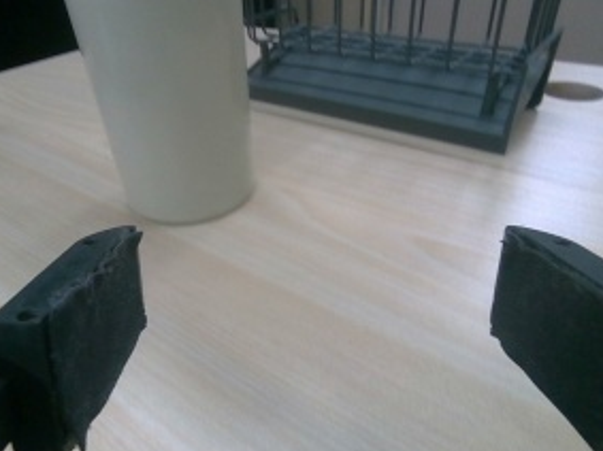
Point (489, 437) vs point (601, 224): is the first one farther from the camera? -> no
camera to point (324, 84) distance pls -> Somewhere near 38.3cm.
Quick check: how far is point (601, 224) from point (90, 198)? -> I get 29.0cm.
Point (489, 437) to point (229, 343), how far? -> Somewhere around 9.8cm.
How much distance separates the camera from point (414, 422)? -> Maybe 16.0cm.
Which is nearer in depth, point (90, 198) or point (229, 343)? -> The closer one is point (229, 343).
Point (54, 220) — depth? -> 26.3cm from the camera.
